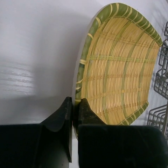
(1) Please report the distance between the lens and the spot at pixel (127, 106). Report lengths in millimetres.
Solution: 218
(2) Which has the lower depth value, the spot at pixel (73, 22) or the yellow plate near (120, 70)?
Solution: spot at pixel (73, 22)
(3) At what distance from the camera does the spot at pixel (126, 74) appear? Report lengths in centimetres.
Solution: 22.2
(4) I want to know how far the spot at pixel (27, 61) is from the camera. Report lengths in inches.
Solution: 5.4
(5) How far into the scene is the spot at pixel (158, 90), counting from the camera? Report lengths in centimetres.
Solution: 35.6
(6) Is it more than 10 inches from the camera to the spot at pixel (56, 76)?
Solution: Nope
